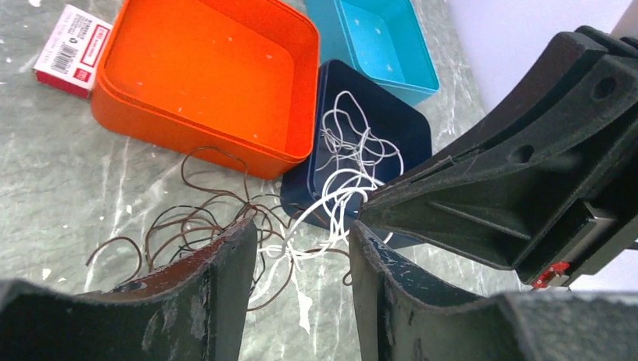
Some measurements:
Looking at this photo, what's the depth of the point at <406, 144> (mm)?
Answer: 491 mm
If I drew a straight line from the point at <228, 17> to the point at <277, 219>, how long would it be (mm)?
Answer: 240 mm
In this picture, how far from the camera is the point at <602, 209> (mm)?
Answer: 135 mm
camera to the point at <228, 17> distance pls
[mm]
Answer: 387 mm
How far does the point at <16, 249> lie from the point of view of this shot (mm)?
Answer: 219 mm
